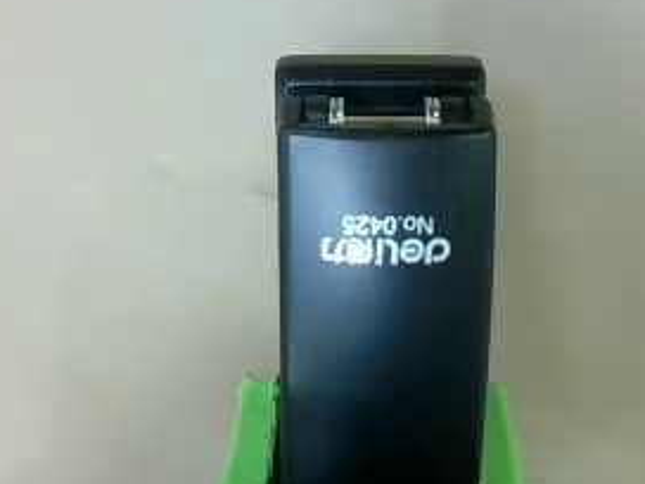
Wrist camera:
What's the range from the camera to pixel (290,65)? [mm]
I'd estimate 126 millimeters.

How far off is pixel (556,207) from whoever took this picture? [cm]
It's 18.5 centimeters away.

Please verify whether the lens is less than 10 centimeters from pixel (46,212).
no

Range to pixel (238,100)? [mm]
The depth is 188 millimeters.

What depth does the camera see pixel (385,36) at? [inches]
Maybe 7.1 inches.

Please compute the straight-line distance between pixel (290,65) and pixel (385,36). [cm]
Around 5.9 centimeters, point to point.

